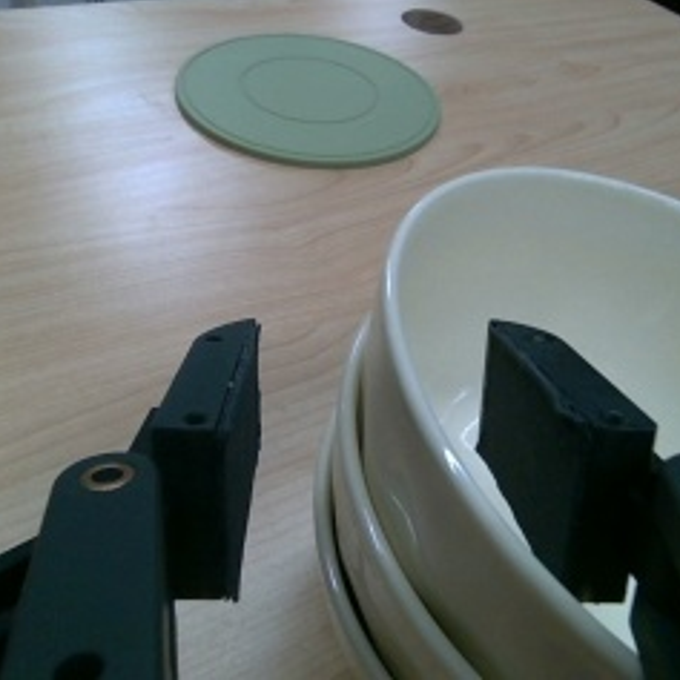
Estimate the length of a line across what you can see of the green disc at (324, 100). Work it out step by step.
True span ≈ 15.7 cm
Edge pixels: (179, 100), (437, 100)
Span in the image = 437 - 179 = 258 px
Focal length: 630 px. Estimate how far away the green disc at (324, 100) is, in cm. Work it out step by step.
Depth = focal length * true span / span in the image = 630 * 15.7 / 258 = 38.3 cm
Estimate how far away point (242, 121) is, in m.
0.343
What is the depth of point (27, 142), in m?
0.316
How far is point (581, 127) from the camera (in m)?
0.393
